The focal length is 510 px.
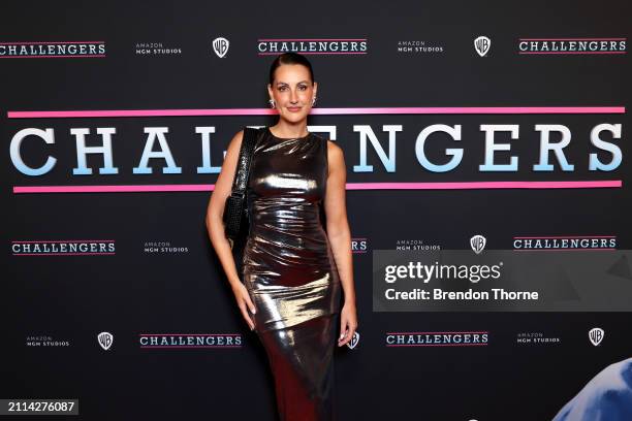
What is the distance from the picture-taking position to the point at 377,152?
106 inches

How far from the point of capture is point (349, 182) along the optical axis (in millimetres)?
2734

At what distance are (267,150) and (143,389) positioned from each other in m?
1.65

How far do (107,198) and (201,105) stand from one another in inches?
28.0

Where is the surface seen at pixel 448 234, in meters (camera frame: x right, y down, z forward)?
(0.72, 0.13, 2.78)

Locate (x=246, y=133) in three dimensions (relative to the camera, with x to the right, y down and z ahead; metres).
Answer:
(-0.29, -0.32, 2.12)

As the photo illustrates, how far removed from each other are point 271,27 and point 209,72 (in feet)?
1.31

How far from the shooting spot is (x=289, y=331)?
6.68 ft

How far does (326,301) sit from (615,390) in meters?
1.10

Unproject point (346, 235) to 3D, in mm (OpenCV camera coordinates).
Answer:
(133, 111, 2242)

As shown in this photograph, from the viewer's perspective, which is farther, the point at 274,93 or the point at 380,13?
the point at 380,13

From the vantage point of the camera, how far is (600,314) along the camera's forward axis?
2.82m

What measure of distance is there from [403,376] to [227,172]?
1.56 m

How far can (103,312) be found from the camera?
111 inches

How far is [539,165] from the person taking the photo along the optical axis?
8.95 ft

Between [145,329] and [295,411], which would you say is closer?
[295,411]

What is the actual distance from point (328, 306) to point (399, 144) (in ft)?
3.40

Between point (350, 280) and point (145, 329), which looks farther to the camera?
point (145, 329)

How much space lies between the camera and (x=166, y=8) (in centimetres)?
265

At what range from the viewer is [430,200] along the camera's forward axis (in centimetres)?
275

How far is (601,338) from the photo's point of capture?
2.84 metres
